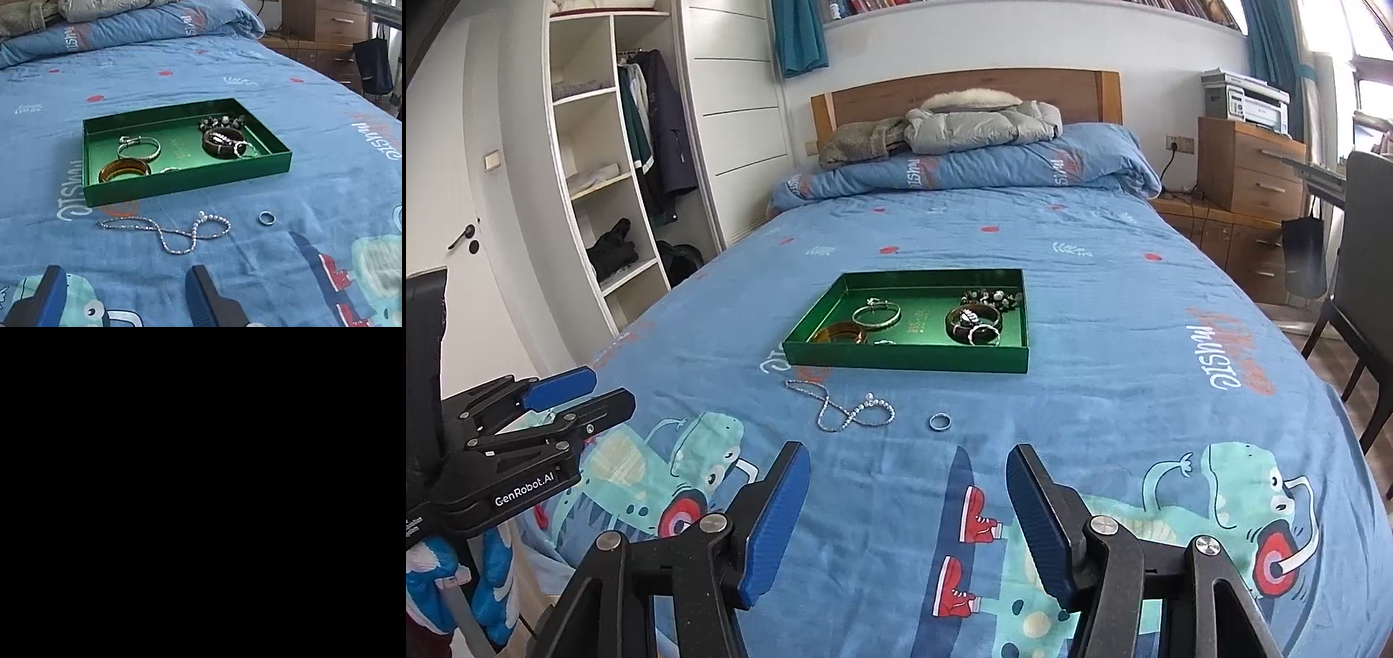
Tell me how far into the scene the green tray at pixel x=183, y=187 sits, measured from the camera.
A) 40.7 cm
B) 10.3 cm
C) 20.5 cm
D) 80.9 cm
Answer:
A
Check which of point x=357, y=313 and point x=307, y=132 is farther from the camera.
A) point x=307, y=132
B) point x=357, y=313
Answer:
A
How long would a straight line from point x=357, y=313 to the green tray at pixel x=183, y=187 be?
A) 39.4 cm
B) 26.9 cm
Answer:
B
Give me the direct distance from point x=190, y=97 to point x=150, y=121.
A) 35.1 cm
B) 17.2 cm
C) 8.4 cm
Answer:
B
